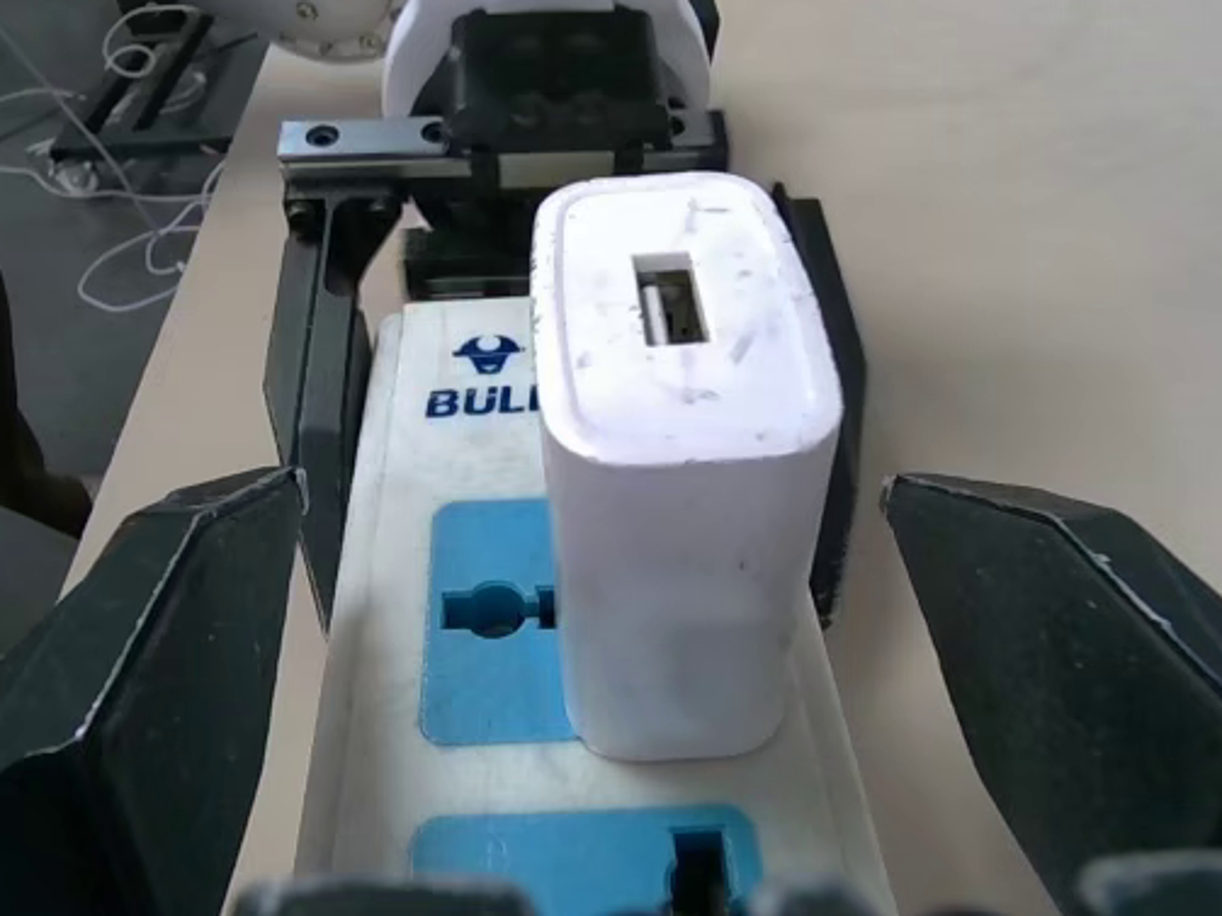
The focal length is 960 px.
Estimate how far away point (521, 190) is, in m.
0.16
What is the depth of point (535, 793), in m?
0.09
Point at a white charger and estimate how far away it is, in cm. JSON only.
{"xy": [688, 462], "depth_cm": 7.7}
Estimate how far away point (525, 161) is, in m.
0.15
